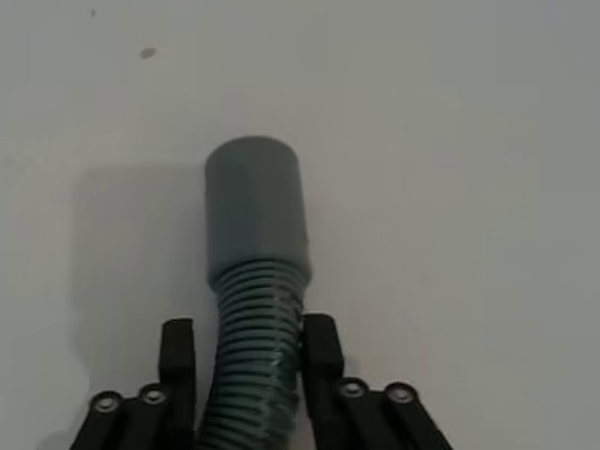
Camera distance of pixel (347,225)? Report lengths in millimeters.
The range from the camera to pixel (347,225) is 184 mm.
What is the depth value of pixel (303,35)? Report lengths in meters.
Pixel (303,35) lies at roughly 0.215 m from the camera.
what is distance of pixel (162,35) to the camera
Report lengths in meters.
The z-distance from the camera to pixel (162,35) is 0.209 m.
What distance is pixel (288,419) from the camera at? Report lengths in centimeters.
Pixel (288,419) lies at roughly 15.4 cm from the camera.
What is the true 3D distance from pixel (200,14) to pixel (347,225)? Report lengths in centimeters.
distance from pixel (200,14) to pixel (347,225) is roughly 8.9 cm
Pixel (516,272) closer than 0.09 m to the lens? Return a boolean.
false
